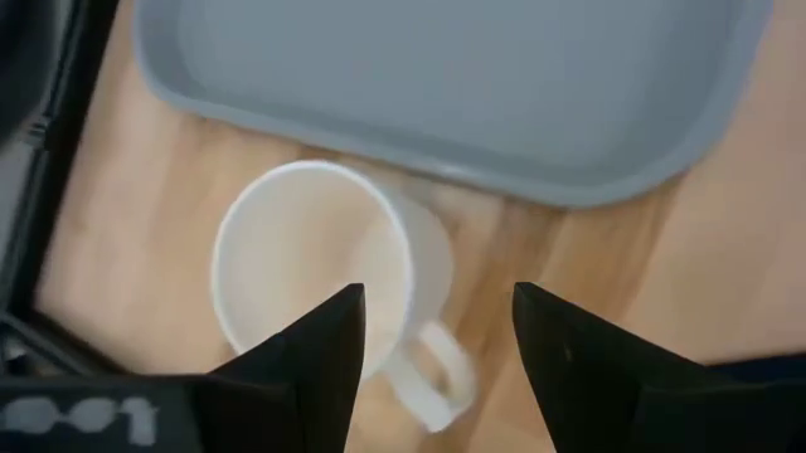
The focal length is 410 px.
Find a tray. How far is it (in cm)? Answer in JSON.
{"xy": [552, 101], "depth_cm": 20.6}
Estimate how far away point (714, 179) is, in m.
0.187
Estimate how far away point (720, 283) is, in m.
0.185
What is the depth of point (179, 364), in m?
0.276
